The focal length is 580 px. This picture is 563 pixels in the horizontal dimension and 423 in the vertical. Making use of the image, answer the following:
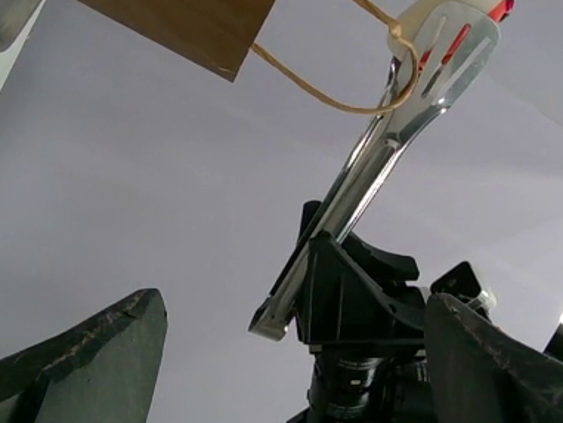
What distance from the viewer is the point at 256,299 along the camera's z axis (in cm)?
90.1

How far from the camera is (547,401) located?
0.075 metres

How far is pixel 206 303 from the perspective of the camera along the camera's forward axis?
2.932 ft

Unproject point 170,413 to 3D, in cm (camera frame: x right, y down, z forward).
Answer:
(-17.3, 31.7, 90.6)

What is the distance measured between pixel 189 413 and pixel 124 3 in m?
0.725

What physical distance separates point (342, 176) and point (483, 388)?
0.904 ft

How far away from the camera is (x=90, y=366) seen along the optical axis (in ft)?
0.329

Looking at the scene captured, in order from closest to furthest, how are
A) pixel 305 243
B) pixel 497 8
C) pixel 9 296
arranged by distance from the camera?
pixel 497 8 < pixel 305 243 < pixel 9 296

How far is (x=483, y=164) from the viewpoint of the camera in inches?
36.54

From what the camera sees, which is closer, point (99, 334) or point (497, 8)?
point (99, 334)

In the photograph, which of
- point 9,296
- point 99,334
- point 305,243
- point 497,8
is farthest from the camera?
point 9,296

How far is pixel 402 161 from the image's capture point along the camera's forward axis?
2.990ft

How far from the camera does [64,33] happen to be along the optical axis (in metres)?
0.831

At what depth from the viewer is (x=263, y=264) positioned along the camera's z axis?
0.898 metres

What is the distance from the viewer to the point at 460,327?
0.114m

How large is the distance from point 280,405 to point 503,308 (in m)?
0.406

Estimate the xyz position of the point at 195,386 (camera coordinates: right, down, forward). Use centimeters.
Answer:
(-13.3, 27.4, 90.4)

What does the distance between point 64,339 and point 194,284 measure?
31.21 inches

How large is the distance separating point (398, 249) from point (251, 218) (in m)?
0.239

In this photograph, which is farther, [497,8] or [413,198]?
[413,198]

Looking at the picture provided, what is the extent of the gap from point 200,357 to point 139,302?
80.1 centimetres

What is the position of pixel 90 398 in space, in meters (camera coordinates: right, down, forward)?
(-0.033, 0.032, 0.100)

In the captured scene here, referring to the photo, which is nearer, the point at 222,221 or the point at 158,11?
the point at 158,11
